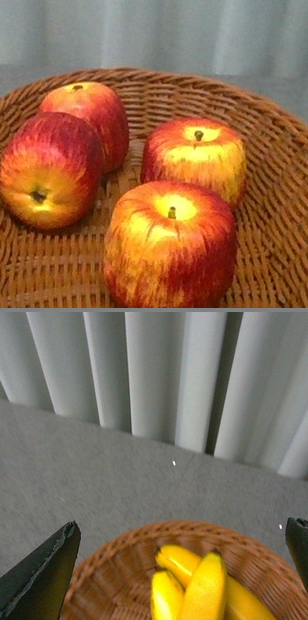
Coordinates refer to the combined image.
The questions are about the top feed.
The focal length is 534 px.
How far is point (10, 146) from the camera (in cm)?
33.2
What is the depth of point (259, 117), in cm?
40.3
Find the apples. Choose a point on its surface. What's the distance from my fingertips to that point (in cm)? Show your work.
Where the fingertips would meet: pixel (124, 284), depth ~ 10.2 cm
Apples: pixel (171, 251), depth ~ 24.5 cm
Ahead = object depth - fingertip depth = 24.5 - 10.2 = 14.3 cm
Right of the fingertips ~ 3.4 cm
Down from the fingertips ~ 1.5 cm
Straight-line distance = sqrt(ahead**2 + right**2 + down**2) = sqrt(14.3**2 + 3.4**2 + 1.5**2) = 14.8 cm
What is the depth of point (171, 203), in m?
0.27
